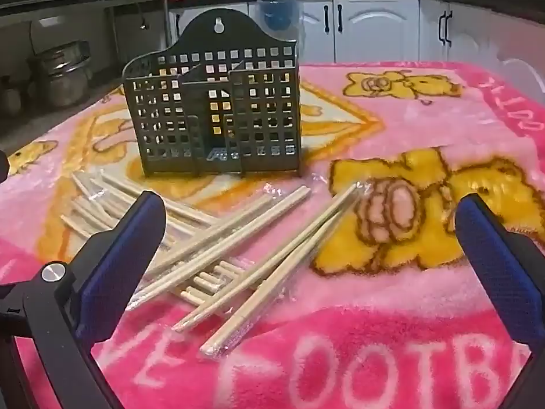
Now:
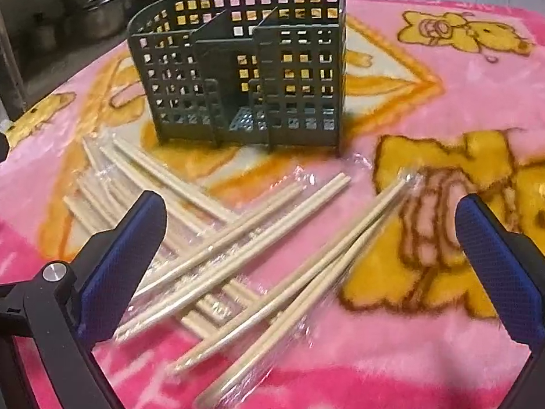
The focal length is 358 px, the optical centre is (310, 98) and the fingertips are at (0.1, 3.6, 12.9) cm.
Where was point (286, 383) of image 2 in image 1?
[277, 328]
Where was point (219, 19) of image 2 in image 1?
[195, 71]
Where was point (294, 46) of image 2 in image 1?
[261, 86]
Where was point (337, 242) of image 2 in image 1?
[304, 229]
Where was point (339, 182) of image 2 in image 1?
[301, 192]
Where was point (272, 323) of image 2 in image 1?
[258, 288]
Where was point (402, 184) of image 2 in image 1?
[352, 188]
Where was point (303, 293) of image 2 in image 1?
[281, 265]
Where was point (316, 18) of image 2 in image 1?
[275, 68]
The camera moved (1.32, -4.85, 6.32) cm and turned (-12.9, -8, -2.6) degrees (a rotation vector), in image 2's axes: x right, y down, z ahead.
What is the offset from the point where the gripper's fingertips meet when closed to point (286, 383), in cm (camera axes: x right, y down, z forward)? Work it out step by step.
Same point in image 1: (277, 328)
Lens distortion: too large to triangulate
Depth by eye: about 12.7 cm
Right of the camera: about -1.2 cm
Down from the camera: about 13.3 cm
Offset = (right, down, depth) - fingertips = (-1.2, 13.3, 12.7) - (0.1, 3.6, 12.9) = (-1.3, 9.7, -0.2) cm
Would the fingertips close on that exact spot? no
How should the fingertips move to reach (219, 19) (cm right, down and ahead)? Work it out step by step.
Same point in image 1: (195, 71)
Lens distortion: small
With the camera's turn undone = (195, 71) rotated by (12.9, 8, 2.6) degrees = (248, -15)
Disparity in y = -15 - 19 = -34 px
Pixels from centre = -15 - 98 = -113 px
Depth = (focal length * move down - pixels from centre * move ahead) / disparity = (358 * (-4.85) - (-113) * 6.32) / (-34) = (-1736.3 - (-714.16)) / (-34) = -1022.14 / (-34) = 30.1 cm
Right of the camera: about -8.0 cm
Down from the camera: about -6.9 cm
Offset = (right, down, depth) - fingertips = (-8.0, -6.9, 30.1) - (0.1, 3.6, 12.9) = (-8.1, -10.5, 17.2) cm
Would the fingertips close on that exact spot? no
